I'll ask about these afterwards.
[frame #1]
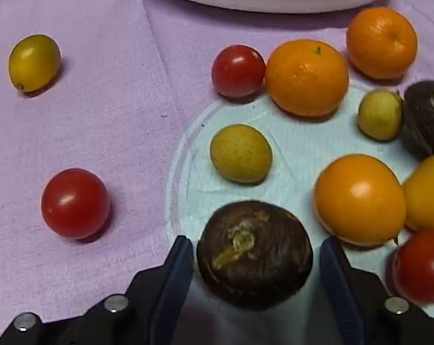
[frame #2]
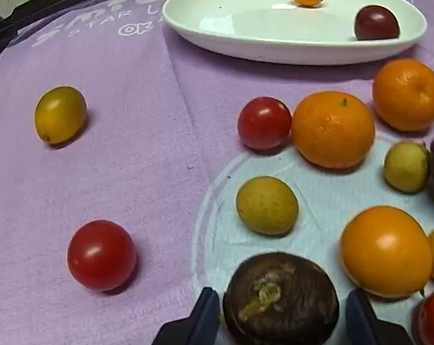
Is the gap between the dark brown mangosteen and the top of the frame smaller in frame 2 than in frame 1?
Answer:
no
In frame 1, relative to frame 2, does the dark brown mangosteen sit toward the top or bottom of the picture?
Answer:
top
